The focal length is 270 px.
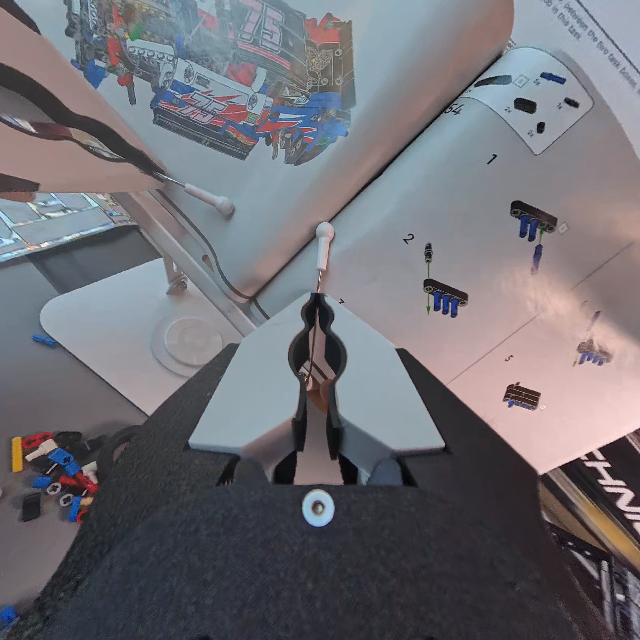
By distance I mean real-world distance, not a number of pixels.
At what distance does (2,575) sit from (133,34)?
33.0cm

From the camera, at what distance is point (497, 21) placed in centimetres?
12.4

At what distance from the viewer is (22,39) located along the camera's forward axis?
4.09 inches

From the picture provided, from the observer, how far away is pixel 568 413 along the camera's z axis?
7.53 inches

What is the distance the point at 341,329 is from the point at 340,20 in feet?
0.506

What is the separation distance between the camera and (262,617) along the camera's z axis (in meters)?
0.038

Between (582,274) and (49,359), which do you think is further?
(49,359)

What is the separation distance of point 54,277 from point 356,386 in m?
0.336

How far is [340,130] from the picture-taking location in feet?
0.451

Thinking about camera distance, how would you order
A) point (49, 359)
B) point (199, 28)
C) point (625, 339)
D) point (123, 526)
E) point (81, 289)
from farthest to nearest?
point (81, 289), point (49, 359), point (625, 339), point (199, 28), point (123, 526)

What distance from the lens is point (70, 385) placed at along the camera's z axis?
22.8 centimetres

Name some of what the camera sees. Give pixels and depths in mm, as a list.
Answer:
- blue pin (45,340): 231 mm
- dark set box (606,502): 204 mm
- booklet (450,207): 139 mm

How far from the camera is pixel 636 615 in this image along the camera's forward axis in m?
0.200

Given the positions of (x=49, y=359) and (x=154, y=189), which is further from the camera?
(x=49, y=359)

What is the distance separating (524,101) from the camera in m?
0.125

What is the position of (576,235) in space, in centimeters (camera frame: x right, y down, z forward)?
(13.6, -4.5, 14.2)

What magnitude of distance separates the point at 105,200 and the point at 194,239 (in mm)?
259

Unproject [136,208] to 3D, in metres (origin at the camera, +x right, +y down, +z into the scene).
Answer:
(-0.113, -0.069, 0.165)
